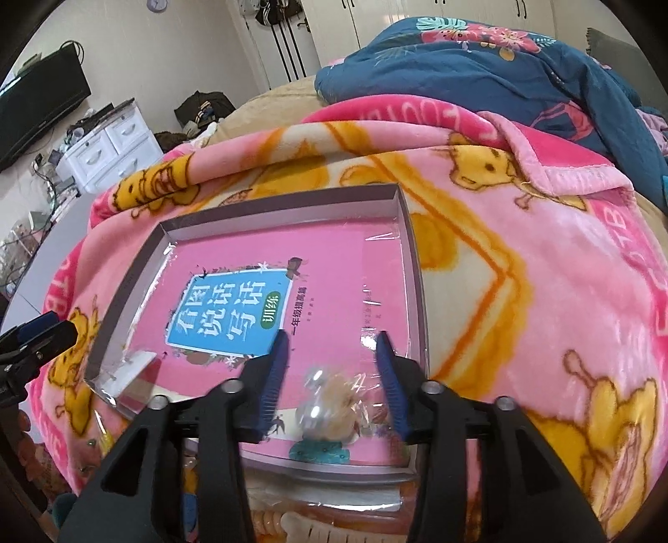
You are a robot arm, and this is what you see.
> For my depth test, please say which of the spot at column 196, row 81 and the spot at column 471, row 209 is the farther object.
the spot at column 196, row 81
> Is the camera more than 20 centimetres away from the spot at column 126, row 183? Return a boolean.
true
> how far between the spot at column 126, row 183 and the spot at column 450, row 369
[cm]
~56.6 centimetres
